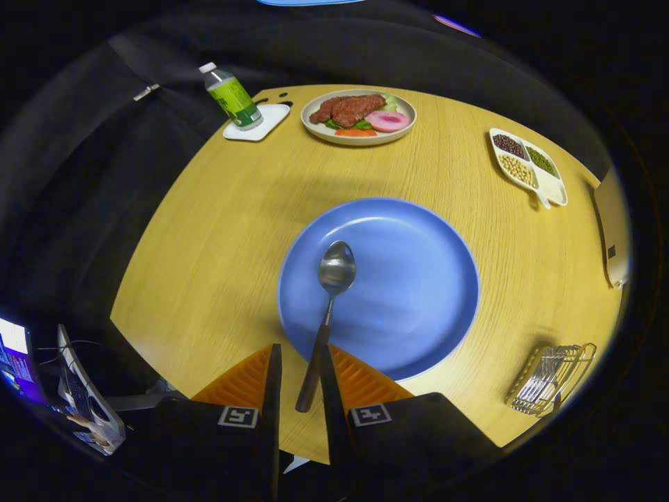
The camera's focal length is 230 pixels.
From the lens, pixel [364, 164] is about thirty-two centimetres away.
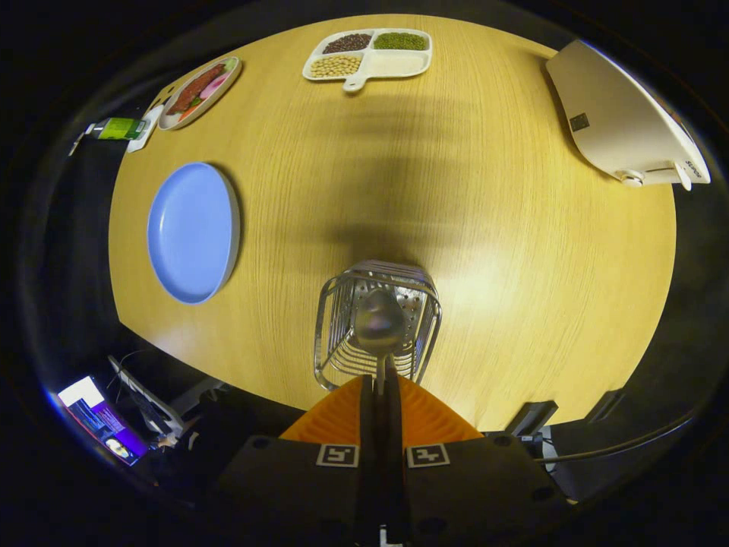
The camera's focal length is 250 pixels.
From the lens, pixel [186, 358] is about thirty-eight centimetres away.
